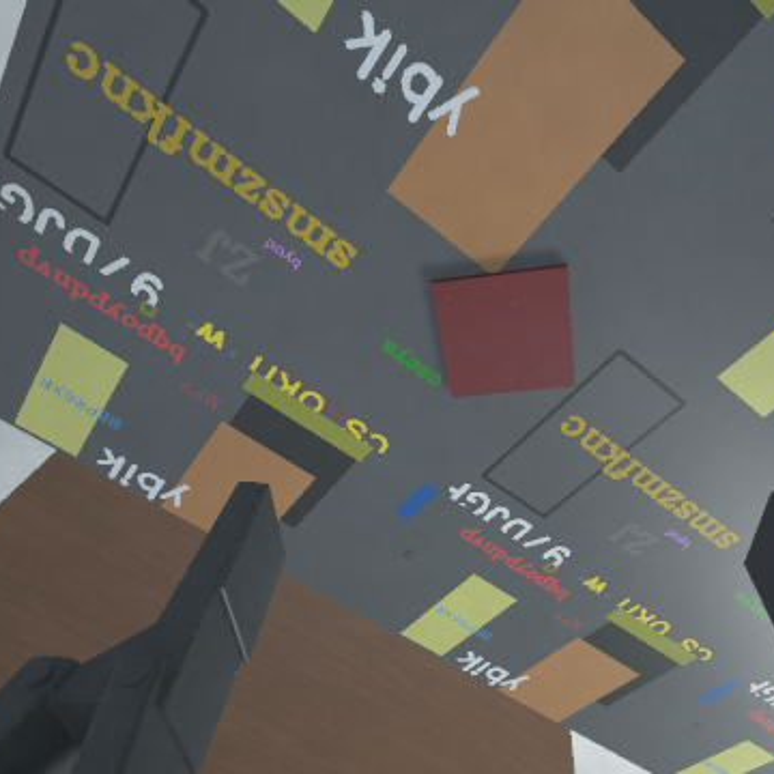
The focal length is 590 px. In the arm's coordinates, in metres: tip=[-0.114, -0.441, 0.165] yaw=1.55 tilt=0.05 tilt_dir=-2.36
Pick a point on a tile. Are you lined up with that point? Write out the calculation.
Tile: pixel (506, 330)
Spot straight below the gripper: (509, 349)
Error right in the image ≈ -0.002 m
Error up in the image ≈ 0.007 m
Image right, in the arm's axes = (cos(yaw), sin(yaw)) = (cos(1.55), sin(1.55)) = (0.021, 1.000)
Image up, in the arm's axes = (-sin(yaw), cos(yaw)) = (-1.000, 0.021)
Move = error right * image right + error up * image up = -0.002 * (0.021, 1.000) + 0.007 * (-1.000, 0.021) = (-0.007, -0.002) m
New position = tip + move = (-0.114, -0.441) + (-0.007, -0.002) = (-0.121, -0.443) m
Distance to move = sqrt((-0.007)^2 + (-0.002)^2) = 0.007 m
Lined up (within 0.02 m)? 0.007 < 0.02, so yes
